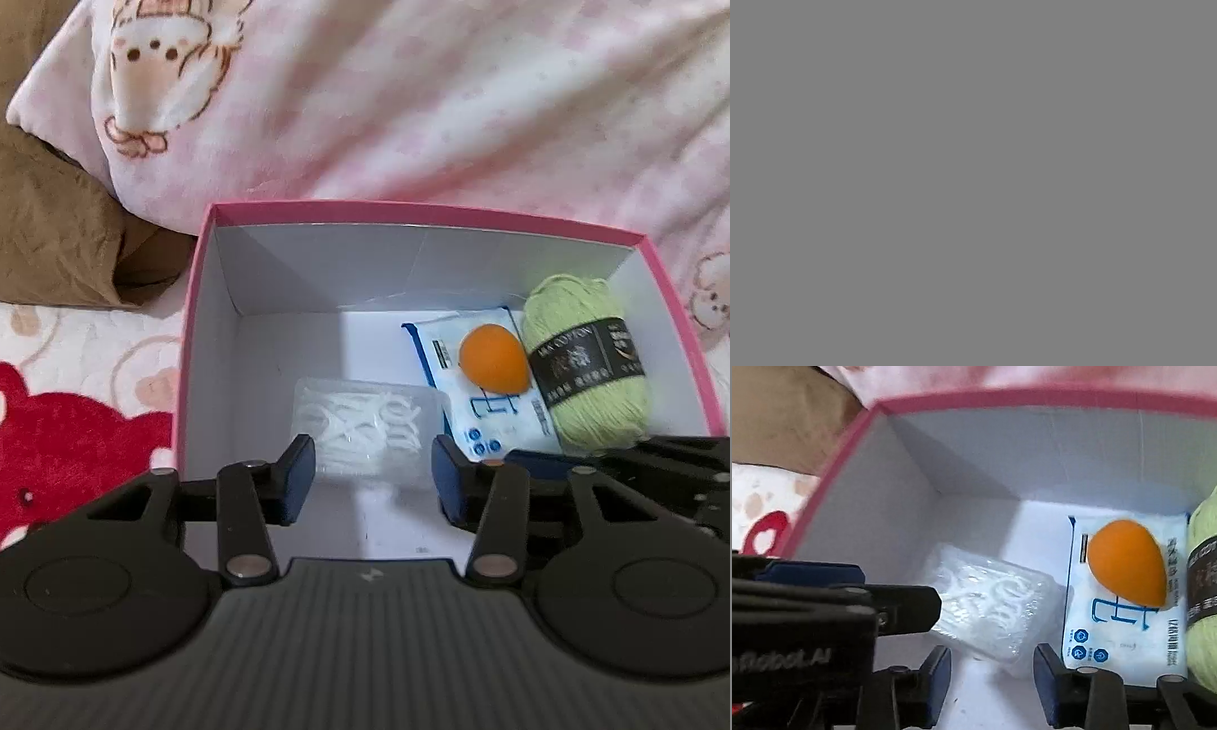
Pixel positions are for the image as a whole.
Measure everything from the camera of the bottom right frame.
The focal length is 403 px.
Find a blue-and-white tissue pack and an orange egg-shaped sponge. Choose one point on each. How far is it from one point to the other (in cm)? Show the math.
Blue-and-white tissue pack: pixel (1121, 624), depth: about 20.4 cm
Orange egg-shaped sponge: pixel (1129, 569), depth: about 19.8 cm
Difference in the image plane: about 2.9 cm
Depth difference = 20.4 - 19.8 = 0.6 cm
Straight-line distance = sqrt(difference in the image plane^2 + depth difference^2) = sqrt(2.9^2 + 0.6^2) = 3.0 cm
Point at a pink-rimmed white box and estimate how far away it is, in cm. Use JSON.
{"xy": [1100, 396], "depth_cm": 18.0}
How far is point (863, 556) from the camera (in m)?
0.25
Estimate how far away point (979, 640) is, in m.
0.20
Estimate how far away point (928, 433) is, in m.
0.24
